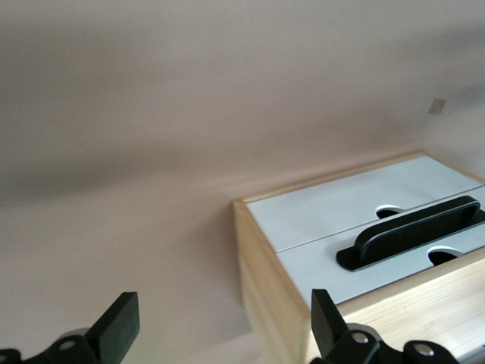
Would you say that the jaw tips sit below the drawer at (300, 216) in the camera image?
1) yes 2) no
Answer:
1) yes
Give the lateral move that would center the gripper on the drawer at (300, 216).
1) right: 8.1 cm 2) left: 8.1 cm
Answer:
1) right: 8.1 cm
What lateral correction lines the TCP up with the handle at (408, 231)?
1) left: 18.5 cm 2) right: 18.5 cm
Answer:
2) right: 18.5 cm
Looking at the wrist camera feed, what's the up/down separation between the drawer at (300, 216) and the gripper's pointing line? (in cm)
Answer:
Up: 0.4 cm
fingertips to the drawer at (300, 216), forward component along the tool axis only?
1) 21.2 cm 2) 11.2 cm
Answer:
1) 21.2 cm
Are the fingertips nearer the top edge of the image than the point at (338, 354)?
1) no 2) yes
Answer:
2) yes
